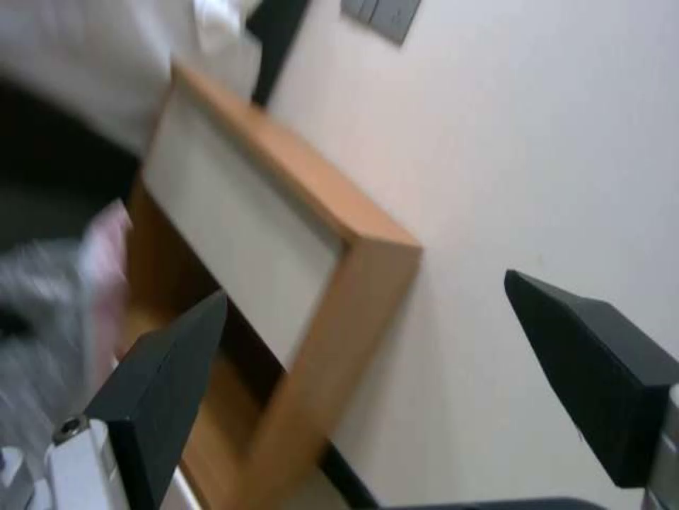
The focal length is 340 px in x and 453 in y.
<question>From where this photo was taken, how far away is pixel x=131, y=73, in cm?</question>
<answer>Depth: 55.4 cm.</answer>
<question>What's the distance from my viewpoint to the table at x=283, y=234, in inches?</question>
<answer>It's roughly 17.5 in from the lens.</answer>
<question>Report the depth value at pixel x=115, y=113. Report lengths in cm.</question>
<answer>Pixel x=115, y=113 sits about 56.4 cm away.</answer>
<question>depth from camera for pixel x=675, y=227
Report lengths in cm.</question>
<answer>Estimated at 51.8 cm.</answer>
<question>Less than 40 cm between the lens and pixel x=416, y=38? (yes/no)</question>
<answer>No</answer>
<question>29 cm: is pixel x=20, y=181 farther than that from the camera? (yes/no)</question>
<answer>Yes</answer>
